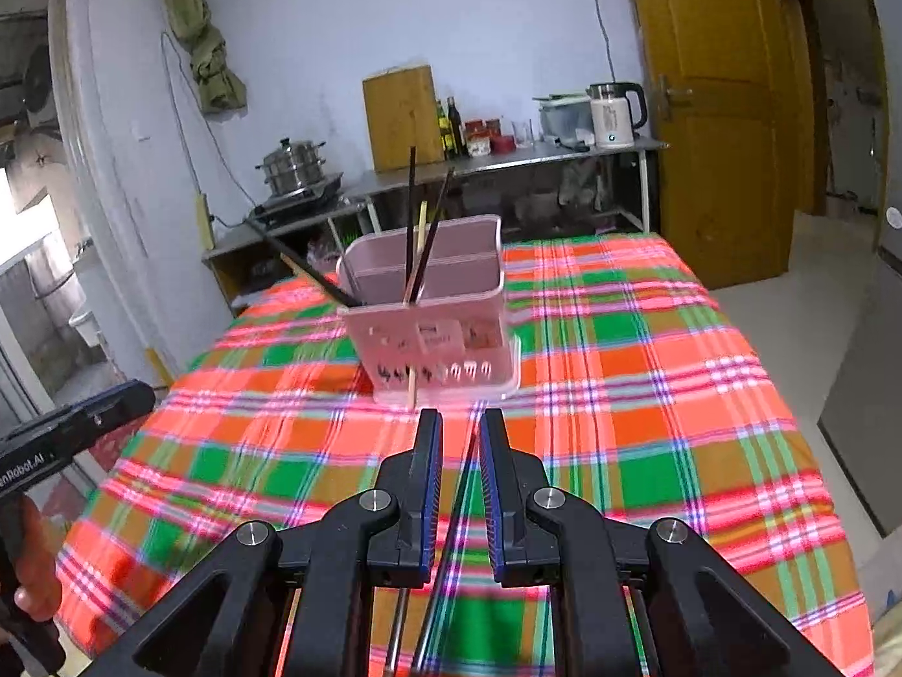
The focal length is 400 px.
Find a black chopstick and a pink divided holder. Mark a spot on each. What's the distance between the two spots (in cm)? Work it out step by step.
Black chopstick: pixel (350, 300), depth: about 34.7 cm
Pink divided holder: pixel (454, 335), depth: about 33.5 cm
Offset across the image: about 9.8 cm
Depth offset = 34.7 - 33.5 = 1.2 cm
Total distance = sqrt(offset across the image^2 + depth offset^2) = sqrt(9.8^2 + 1.2^2) = 9.9 cm
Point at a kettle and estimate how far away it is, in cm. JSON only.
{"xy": [609, 104], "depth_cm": 115.1}
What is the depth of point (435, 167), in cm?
148.0
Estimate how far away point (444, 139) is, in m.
1.60
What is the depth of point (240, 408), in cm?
41.9
